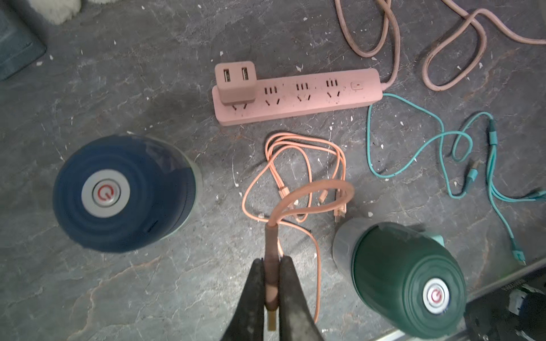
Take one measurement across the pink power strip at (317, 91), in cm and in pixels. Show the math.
True span ≈ 22.7 cm
Opposite edges: (214, 106), (380, 83)
Span in the image = √((380 - 214)² + (106 - 83)²) = 168 px
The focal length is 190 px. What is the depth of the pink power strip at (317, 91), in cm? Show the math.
Distance from the camera = focal length · true span / span in the image = 190 · 22.7 / 168 = 25.7 cm
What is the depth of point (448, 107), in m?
0.316
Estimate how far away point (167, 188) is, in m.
0.139
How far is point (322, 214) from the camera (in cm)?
26.7
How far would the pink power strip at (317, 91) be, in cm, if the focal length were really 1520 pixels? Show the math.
Distance from the camera = focal length · true span / span in the image = 1520 · 22.7 / 168 = 205.4 cm
